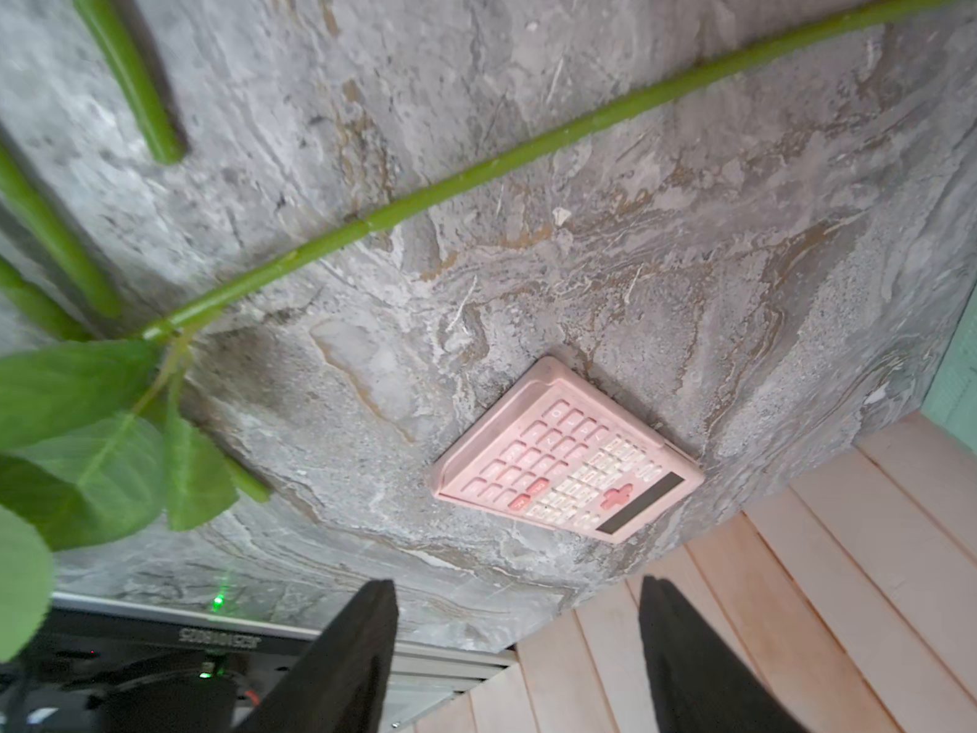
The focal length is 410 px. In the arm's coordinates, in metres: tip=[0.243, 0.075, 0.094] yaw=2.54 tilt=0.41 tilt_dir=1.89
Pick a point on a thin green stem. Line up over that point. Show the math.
Thin green stem: at (37, 306)
Where the gripper would land: (449, 354)
Gap right in the image ≈ -0.101 m
Gap up in the image ≈ 0.042 m
Image right, in the arm's axes = (cos(yaw), sin(yaw)) = (cos(2.54), sin(2.54)) = (-0.824, 0.566)
Image up, in the arm's axes = (-sin(yaw), cos(yaw)) = (-0.566, -0.824)
Move = gap right × image right + gap up × image up = -0.101 × (-0.824, 0.566) + 0.042 × (-0.566, -0.824) = (0.059, -0.092) m
New position = tip + move = (0.243, 0.075) + (0.059, -0.092) = (0.302, -0.017) m
Length of the move = √(0.059² + (-0.092)²) = 0.109 m
Lined up already (within 0.02 m)? 0.109 ≥ 0.02, so no
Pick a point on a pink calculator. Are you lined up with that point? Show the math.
Pink calculator: at (559, 464)
Where the gripper would land: (449, 354)
Gap right in the image ≈ 0.044 m
Gap up in the image ≈ -0.064 m
Image right, in the arm's axes = (cos(yaw), sin(yaw)) = (cos(2.54), sin(2.54)) = (-0.824, 0.566)
Image up, in the arm's axes = (-sin(yaw), cos(yaw)) = (-0.566, -0.824)
Move = gap right × image right + gap up × image up = 0.044 × (-0.824, 0.566) + (-0.064) × (-0.566, -0.824) = (0.000, 0.078) m
New position = tip + move = (0.243, 0.075) + (0.000, 0.078) = (0.243, 0.153) m
Length of the move = √(0.000² + 0.078²) = 0.078 m
Lined up (within 0.02 m)? 0.078 ≥ 0.02, so no
